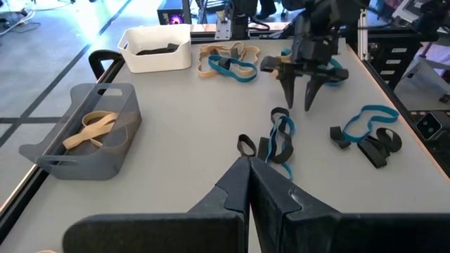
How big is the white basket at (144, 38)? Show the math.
Physical size ≈ 18.5 cm
Edges: (120, 51), (190, 46)
Size in pixels = √((190 − 120)² + (51 − 46)²) = 70 px
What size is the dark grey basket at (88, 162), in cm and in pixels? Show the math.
Physical size ≈ 21.3 cm
Edges: (54, 176), (133, 88)
Size in pixels = √((133 − 54)² + (176 − 88)²) = 118 px
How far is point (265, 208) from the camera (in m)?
0.075
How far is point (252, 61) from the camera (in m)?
0.664
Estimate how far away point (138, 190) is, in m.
0.388
